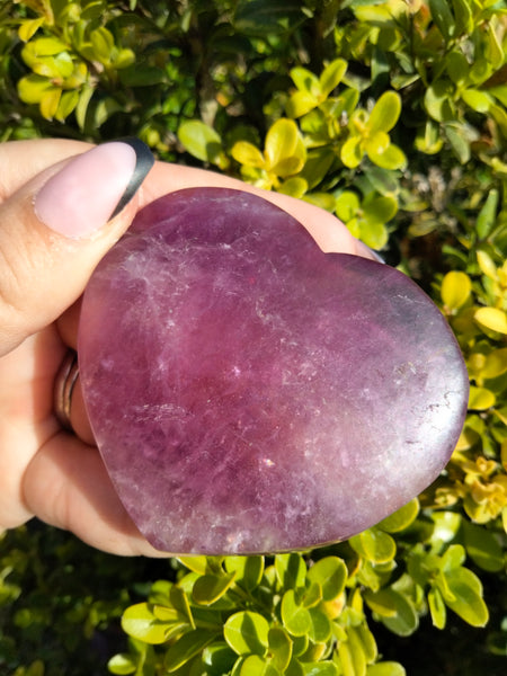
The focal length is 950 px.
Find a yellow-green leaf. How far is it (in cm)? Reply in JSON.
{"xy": [467, 596], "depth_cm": 16.7}
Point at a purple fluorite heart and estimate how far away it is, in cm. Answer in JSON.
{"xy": [261, 381], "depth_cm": 15.1}
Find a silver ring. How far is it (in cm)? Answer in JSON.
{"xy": [65, 388], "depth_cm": 19.9}
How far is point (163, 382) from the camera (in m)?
0.152
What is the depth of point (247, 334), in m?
0.153
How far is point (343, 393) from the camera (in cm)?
15.0
